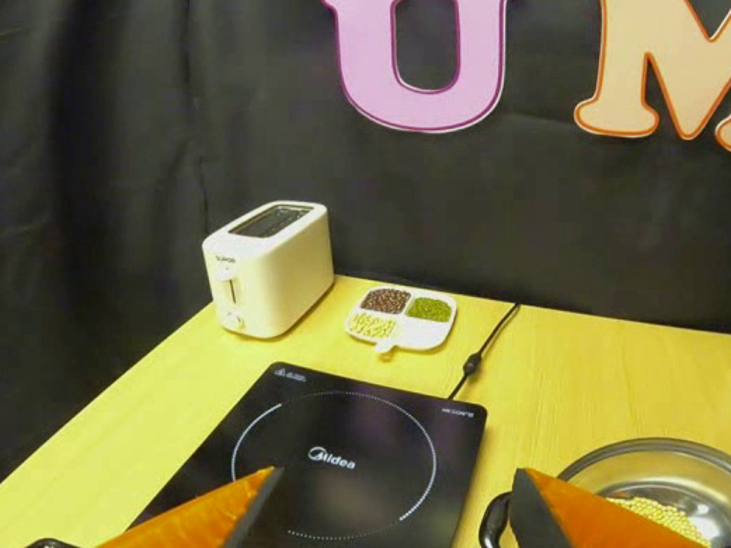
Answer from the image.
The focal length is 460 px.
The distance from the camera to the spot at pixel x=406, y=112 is 0.617 m.
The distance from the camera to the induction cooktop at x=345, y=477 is 0.359 m.
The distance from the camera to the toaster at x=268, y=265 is 0.589 m.
